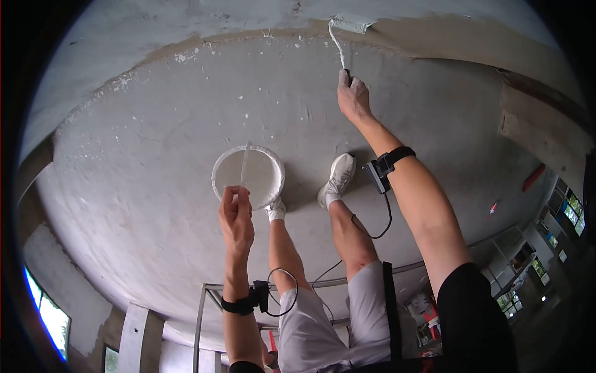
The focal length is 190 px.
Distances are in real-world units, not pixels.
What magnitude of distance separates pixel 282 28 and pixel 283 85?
0.806 ft

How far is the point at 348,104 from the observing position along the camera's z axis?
1.151ft

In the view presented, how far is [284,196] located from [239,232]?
0.68m

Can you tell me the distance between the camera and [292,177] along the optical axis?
897 mm

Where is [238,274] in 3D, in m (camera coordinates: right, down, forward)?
(-0.130, 0.142, 0.316)

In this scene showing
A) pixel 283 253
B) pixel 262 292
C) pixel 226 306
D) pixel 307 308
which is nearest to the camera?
pixel 226 306

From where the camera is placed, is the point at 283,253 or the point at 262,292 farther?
the point at 283,253

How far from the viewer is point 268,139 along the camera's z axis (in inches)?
30.20

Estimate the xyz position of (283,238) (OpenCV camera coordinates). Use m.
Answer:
(-0.097, 0.159, 0.727)

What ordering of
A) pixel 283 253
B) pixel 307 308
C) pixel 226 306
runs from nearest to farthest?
pixel 226 306
pixel 307 308
pixel 283 253

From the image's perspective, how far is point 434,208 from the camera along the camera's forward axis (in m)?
0.24

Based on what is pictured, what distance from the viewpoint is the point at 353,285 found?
471 millimetres

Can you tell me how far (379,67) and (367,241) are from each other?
0.70 meters

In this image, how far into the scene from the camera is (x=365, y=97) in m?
0.35

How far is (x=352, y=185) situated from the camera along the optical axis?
39.85 inches

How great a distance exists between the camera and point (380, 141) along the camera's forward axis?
321 mm

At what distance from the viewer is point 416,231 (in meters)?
0.27

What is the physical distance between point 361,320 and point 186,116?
966mm

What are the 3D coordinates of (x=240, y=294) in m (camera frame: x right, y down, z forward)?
(-0.131, 0.185, 0.315)

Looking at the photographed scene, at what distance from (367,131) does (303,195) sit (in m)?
0.66

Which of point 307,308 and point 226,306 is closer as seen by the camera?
point 226,306

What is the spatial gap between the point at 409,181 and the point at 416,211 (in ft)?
0.16
